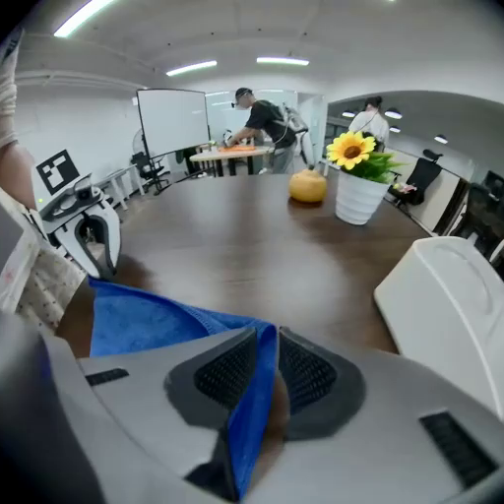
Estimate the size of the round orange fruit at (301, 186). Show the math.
True span ≈ 9.4 cm
Edges: (288, 186), (326, 186)
Span in pixels = 326 - 288 = 38 px
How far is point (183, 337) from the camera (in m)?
0.125
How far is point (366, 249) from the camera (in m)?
0.237
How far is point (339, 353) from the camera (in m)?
0.066
